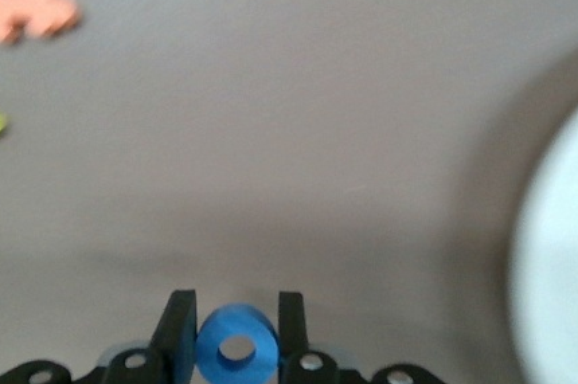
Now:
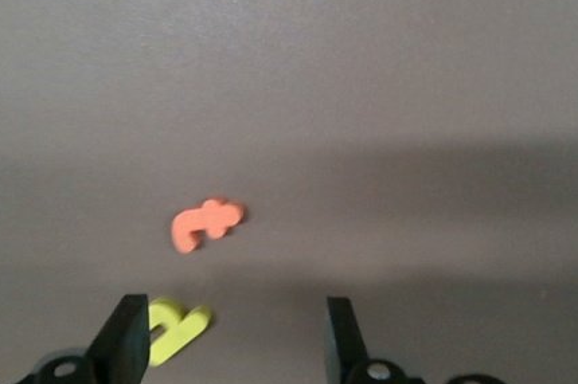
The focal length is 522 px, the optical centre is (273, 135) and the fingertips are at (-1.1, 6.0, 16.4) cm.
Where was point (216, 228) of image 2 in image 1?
[42, 20]
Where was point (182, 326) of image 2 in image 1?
out of view
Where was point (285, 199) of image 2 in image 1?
[131, 14]
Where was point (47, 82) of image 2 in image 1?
out of view
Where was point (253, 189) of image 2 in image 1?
out of view
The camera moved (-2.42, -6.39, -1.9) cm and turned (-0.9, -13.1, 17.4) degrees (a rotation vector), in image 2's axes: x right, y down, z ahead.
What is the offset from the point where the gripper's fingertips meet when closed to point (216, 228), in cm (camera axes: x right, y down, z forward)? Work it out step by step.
Match in image 1: (42, 20)
Lens distortion: small
Without the rotation = (42, 20) rotated by (0.9, 13.1, -17.4) degrees = (149, 72)
Disparity in y = 72 - 228 = -156 px
Pixels from centre = 72 - 135 = -63 px
Depth = (focal length · move down - pixels from centre · move ahead) / disparity = (522 · (-6.39) - (-63) · (-1.9)) / (-156) = (-3335.58 - 119.7) / (-156) = -3455.28 / (-156) = 22.1 cm
Right of the camera = (x - centre x) · depth / focal length = (216 - 273) · 22.1 / 522 = -2.4 cm
Down from the camera = (y - centre y) · depth / focal length = (228 - 135) · 22.1 / 522 = 3.9 cm
Offset = (right, down, depth) - fingertips = (-2.4, 3.9, 22.1) - (-1.1, 6.0, 16.4) = (-1.3, -2.1, 5.7) cm
Would closing now pinch that exact spot? no
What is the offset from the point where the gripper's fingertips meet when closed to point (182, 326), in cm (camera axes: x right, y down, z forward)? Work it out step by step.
Match in image 1: out of view, so can't triangulate
Estimated depth ≈ 22.6 cm
Right of the camera = (x - centre x) · depth / focal length = (182 - 273) · 22.6 / 522 = -3.9 cm
Down from the camera = (y - centre y) · depth / focal length = (326 - 135) · 22.6 / 522 = 8.3 cm
Offset = (right, down, depth) - fingertips = (-3.9, 8.3, 22.6) - (-1.1, 6.0, 16.4) = (-2.8, 2.3, 6.2) cm
Would closing now pinch that exact spot? no
